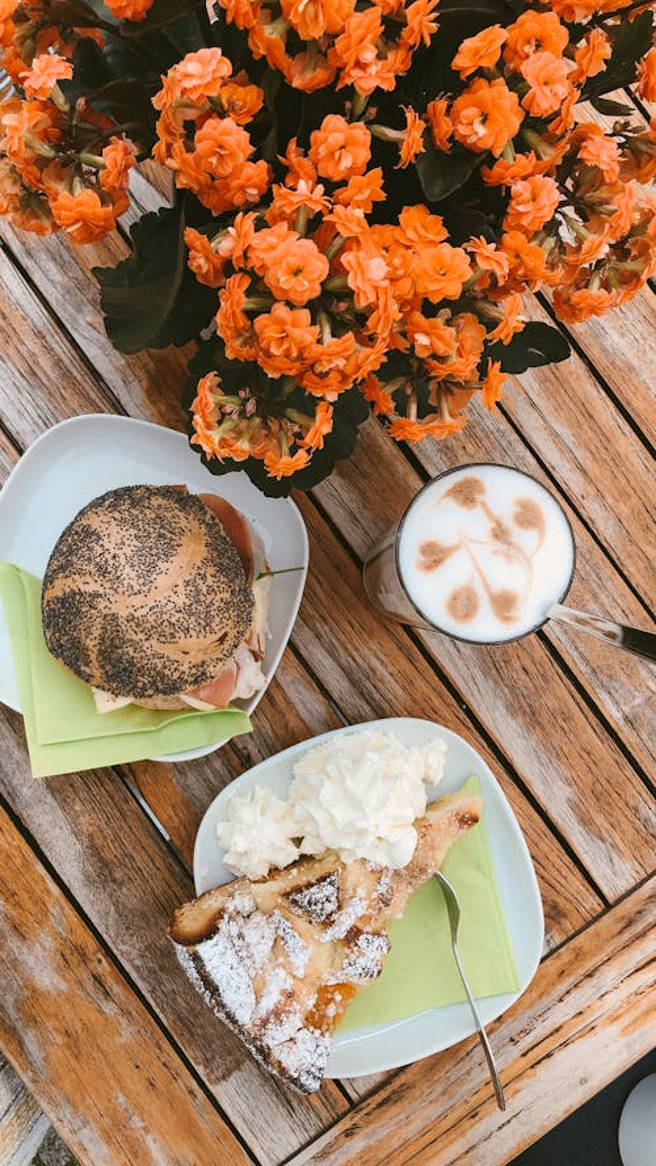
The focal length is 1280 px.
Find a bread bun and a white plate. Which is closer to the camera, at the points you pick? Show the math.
Bread bun: pixel (144, 593), depth ≈ 62.8 cm
White plate: pixel (509, 879), depth ≈ 70.5 cm
Comparison: 62.8 < 70.5
Closer to the camera: bread bun
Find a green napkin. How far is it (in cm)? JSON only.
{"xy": [432, 941], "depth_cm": 69.8}
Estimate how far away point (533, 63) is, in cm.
45.5
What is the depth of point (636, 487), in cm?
72.8
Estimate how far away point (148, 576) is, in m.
0.629
